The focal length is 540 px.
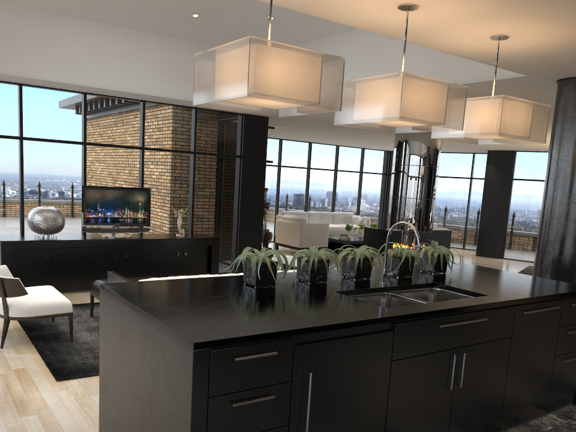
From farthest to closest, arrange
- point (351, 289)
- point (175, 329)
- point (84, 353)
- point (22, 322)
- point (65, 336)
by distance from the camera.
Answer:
point (22, 322) > point (65, 336) > point (84, 353) > point (351, 289) > point (175, 329)

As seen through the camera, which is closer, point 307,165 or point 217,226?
point 217,226

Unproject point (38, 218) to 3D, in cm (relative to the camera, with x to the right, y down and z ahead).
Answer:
(-322, 3, 702)

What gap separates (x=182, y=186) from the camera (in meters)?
8.83

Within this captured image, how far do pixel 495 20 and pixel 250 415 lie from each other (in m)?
2.79

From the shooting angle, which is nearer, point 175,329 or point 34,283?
point 175,329

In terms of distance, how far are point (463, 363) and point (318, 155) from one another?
12697mm

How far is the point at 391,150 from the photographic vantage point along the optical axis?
1685cm

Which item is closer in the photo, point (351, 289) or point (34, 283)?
point (351, 289)

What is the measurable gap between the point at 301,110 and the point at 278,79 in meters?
0.50

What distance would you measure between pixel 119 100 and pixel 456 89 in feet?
20.0

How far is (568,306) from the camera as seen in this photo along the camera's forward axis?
3597 mm

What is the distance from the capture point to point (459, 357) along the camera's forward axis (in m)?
2.97

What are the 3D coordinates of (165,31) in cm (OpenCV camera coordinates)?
(-167, -251, 769)

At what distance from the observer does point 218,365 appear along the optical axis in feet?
6.81

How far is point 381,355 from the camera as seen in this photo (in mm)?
2607

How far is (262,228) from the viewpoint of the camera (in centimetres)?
968

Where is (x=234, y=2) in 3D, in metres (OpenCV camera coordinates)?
(-0.67, -2.69, 7.15)

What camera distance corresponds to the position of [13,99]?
24.1 feet

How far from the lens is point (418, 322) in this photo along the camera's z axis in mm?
2737

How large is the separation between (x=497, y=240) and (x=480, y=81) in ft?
31.2

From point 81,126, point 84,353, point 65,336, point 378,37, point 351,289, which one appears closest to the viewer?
point 351,289

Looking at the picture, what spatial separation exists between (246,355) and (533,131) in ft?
8.71
